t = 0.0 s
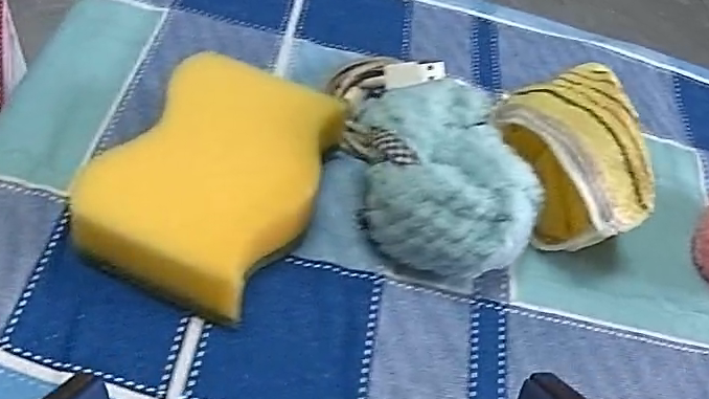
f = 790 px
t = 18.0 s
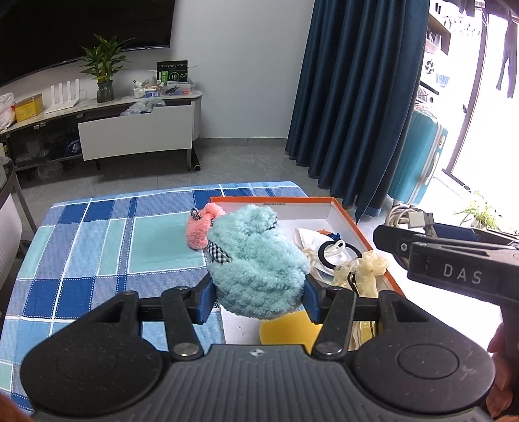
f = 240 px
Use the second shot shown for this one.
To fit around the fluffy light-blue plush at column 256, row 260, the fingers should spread 4.8 centimetres.
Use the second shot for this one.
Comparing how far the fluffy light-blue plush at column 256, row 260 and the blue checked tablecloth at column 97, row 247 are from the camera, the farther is the blue checked tablecloth.
